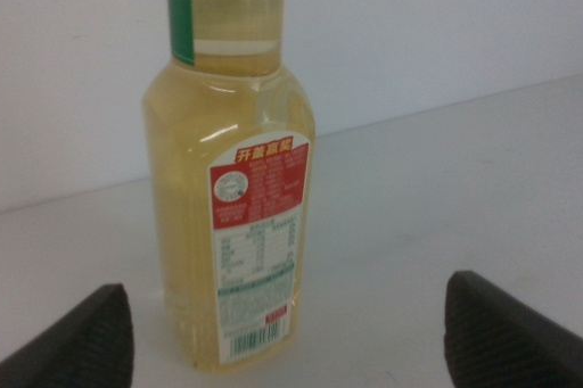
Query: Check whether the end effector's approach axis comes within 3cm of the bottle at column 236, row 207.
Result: Yes.
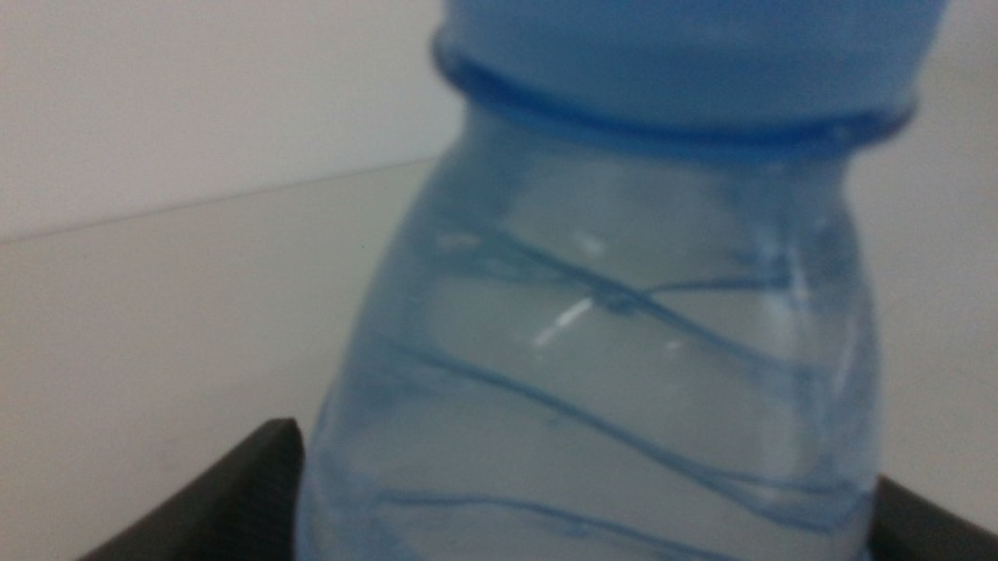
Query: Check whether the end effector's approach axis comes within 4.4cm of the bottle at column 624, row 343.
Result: No.
